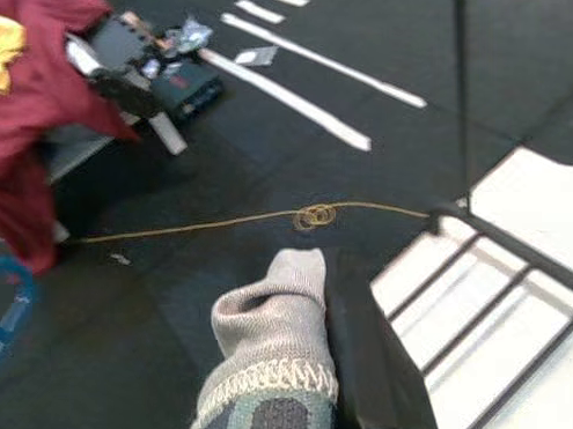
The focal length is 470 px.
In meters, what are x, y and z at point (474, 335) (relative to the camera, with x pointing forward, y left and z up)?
(0.888, -0.352, -0.228)

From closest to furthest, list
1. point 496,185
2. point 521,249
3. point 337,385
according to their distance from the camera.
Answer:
point 337,385, point 521,249, point 496,185

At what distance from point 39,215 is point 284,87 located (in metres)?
0.801

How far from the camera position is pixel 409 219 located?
1053 mm

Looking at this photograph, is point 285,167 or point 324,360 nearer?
point 324,360

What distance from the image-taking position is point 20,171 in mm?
1047

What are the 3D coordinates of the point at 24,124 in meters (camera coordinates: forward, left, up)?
(1.024, 0.584, 0.202)

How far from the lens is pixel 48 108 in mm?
1042

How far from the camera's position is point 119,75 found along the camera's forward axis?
100.3cm

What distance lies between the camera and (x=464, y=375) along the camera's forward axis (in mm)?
849

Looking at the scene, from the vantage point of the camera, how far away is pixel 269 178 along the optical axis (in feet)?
4.128

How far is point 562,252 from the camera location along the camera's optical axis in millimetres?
926

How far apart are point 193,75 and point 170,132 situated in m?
0.261

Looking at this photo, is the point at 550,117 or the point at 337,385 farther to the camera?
the point at 550,117

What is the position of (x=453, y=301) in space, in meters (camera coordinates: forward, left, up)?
(0.939, -0.331, -0.172)

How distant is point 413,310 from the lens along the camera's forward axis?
3.120ft

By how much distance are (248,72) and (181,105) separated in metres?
0.269

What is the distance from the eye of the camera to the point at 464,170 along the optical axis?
2.761ft

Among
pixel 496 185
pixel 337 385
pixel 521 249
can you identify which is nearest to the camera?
pixel 337 385

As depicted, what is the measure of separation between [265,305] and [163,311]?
1073 millimetres

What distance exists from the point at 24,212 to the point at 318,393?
1218 millimetres

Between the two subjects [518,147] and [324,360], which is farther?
[518,147]

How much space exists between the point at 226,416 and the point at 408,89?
4.390 feet
